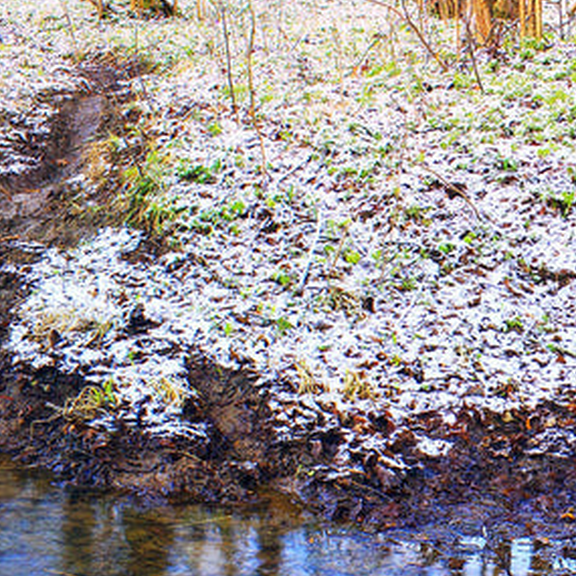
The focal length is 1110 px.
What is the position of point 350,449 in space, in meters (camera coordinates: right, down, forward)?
(0.28, 0.72, 4.99)

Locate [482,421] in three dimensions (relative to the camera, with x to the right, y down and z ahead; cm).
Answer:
(89, 62, 522)

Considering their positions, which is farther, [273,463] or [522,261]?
[522,261]

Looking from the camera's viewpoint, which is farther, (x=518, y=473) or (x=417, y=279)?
(x=417, y=279)

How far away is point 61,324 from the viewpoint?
232 inches

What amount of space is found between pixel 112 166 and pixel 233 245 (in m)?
1.96

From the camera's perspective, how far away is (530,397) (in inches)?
212

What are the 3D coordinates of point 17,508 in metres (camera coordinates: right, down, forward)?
(-1.13, 0.92, 4.59)

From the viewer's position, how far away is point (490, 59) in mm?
9127

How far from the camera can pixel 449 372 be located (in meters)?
5.47

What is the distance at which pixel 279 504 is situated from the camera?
471 cm

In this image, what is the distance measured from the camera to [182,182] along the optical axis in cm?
737

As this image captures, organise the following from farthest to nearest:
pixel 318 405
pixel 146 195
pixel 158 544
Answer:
pixel 146 195 → pixel 318 405 → pixel 158 544

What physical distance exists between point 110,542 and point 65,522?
0.26 meters

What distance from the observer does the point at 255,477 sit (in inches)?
192

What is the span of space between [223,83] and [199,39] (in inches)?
109

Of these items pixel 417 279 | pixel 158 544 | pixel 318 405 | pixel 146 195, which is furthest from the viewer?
pixel 146 195

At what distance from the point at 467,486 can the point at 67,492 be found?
1727mm

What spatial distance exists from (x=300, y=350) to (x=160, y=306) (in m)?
0.90

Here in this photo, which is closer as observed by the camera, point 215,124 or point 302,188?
point 302,188

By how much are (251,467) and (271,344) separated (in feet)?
2.86

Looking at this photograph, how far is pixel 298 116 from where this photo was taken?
27.0 feet

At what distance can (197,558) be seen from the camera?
425 centimetres
